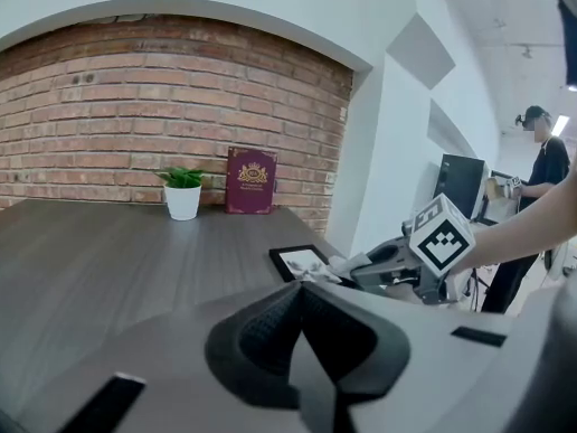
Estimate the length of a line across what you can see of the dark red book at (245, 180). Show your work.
Physical size ≈ 16.2 cm
Opposite edges: (226, 179), (274, 182)
Apparent size = √((274 - 226)² + (182 - 179)²) = 48 px
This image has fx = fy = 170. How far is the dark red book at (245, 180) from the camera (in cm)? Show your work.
Distance from the camera = focal length · physical size / apparent size = 170 · 16.2 / 48 = 57.4 cm
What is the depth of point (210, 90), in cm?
49.5
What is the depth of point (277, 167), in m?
0.67
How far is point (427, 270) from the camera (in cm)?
18.0
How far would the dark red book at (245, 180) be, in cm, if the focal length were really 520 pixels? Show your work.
Distance from the camera = focal length · physical size / apparent size = 520 · 16.2 / 48 = 175.5 cm
